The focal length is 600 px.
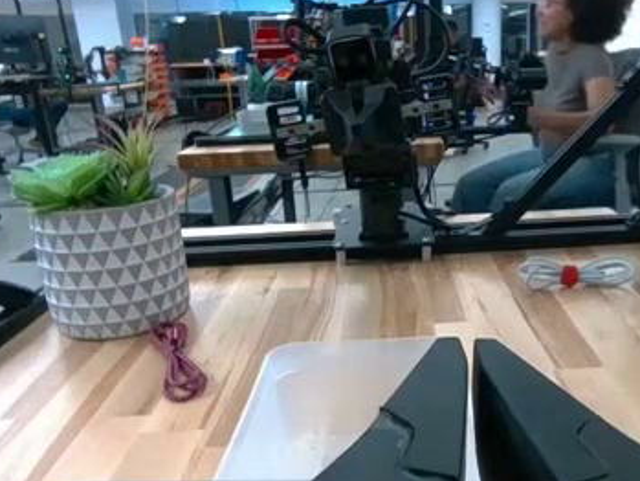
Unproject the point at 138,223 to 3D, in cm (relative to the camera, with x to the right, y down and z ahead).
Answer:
(-16.2, -1.5, 58.1)

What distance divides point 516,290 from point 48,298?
46.4 cm

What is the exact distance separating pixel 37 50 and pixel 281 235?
4841mm

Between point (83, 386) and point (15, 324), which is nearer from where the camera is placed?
point (83, 386)

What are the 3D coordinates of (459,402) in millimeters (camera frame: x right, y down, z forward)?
(18, 21, 75)

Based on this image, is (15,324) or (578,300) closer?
(578,300)

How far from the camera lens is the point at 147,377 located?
52.2 cm

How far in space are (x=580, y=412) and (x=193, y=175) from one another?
177.1cm

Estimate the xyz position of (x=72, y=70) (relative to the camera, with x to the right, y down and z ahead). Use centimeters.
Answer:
(-186.4, -130.0, 502.1)

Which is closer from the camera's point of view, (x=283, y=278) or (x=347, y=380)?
(x=347, y=380)

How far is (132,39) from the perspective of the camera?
5.07 m

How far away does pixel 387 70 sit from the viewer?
59.7 cm

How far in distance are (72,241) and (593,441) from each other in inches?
22.25

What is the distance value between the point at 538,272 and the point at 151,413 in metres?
0.41

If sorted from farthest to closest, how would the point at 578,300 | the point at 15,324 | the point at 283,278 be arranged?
the point at 283,278
the point at 15,324
the point at 578,300

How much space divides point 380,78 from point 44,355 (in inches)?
15.91

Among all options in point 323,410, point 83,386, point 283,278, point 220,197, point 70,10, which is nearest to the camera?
point 323,410

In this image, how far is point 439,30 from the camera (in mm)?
573

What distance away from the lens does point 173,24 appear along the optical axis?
193.42 inches

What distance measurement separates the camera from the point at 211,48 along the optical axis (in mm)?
4957

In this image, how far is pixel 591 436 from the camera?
0.06 meters

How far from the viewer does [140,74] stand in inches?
195.89

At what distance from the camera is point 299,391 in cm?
41.8
